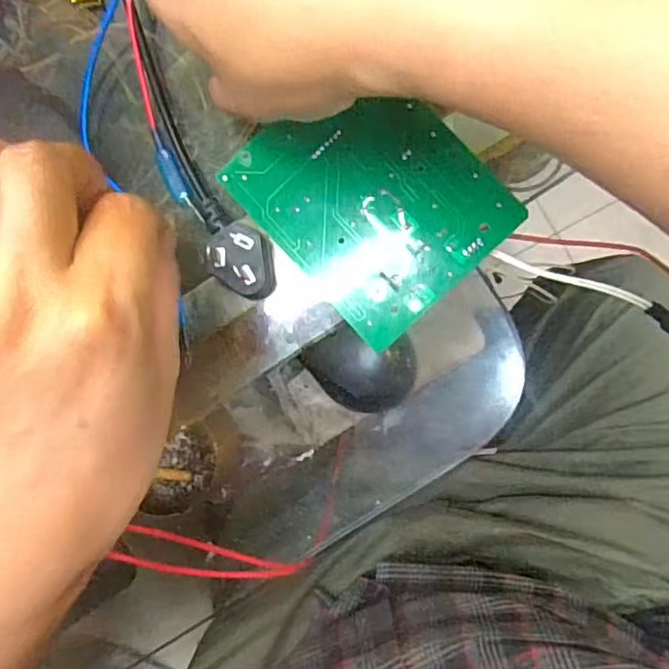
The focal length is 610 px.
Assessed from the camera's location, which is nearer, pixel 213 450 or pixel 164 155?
pixel 164 155

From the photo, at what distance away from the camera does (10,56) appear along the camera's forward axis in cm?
36.8

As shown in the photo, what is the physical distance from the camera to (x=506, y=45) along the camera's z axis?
0.15 m

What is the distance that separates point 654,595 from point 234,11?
46.7cm

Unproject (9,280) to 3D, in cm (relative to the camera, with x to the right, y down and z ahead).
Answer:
(-10.0, -1.6, 18.6)

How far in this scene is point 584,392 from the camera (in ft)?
1.76

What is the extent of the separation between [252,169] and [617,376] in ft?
1.28

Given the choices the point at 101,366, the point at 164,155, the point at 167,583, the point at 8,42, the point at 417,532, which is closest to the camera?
the point at 101,366

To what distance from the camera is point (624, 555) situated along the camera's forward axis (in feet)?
1.46

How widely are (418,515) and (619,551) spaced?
0.15m

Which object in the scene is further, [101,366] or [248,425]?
[248,425]

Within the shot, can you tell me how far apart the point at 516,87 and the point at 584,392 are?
436mm

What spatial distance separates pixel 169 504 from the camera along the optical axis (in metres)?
0.42

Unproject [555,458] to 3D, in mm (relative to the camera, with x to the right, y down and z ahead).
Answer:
(192, 108, 530)

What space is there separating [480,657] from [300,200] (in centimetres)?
25.3

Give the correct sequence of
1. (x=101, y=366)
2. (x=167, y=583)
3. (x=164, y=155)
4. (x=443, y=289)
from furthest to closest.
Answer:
1. (x=167, y=583)
2. (x=164, y=155)
3. (x=443, y=289)
4. (x=101, y=366)

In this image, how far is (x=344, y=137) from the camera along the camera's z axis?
279 millimetres

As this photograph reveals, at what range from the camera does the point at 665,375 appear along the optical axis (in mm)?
510

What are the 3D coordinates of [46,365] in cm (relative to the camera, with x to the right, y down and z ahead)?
(-8.8, 0.9, 18.7)

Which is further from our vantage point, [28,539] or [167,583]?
[167,583]

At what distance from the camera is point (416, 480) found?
0.42m

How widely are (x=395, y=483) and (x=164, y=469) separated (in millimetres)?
159

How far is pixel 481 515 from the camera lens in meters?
0.49
